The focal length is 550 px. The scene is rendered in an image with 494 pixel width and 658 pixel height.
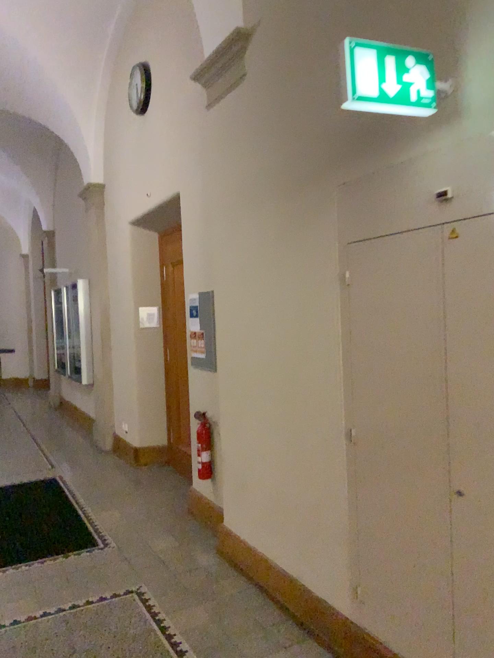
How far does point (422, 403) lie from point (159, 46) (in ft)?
13.4

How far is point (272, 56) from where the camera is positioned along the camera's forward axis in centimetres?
291

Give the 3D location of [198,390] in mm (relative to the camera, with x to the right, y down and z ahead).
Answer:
(-366, 529, 4188)

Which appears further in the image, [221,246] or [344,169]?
[221,246]

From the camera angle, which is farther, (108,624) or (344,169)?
(108,624)

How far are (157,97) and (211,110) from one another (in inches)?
58.7

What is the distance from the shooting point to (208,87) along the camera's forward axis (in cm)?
355

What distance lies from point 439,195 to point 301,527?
1836 millimetres

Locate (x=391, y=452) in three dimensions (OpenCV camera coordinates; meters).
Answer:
(0.60, 0.54, 2.24)

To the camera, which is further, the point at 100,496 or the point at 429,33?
the point at 100,496

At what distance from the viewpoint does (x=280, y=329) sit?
2979 mm

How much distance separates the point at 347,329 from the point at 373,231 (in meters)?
0.46

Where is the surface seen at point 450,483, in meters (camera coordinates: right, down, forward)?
(0.74, 0.58, 1.97)

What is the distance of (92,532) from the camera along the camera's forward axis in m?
4.03

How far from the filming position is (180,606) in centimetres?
302

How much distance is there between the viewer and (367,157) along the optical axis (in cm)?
229

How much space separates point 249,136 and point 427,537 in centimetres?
231

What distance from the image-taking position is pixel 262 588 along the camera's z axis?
3158mm

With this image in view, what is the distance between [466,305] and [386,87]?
30.4 inches

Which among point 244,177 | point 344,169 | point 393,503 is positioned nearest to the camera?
point 393,503

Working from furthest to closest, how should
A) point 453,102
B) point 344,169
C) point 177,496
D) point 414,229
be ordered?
point 177,496
point 344,169
point 414,229
point 453,102

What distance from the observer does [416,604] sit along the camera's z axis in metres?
2.15

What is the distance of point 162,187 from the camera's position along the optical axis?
495 centimetres
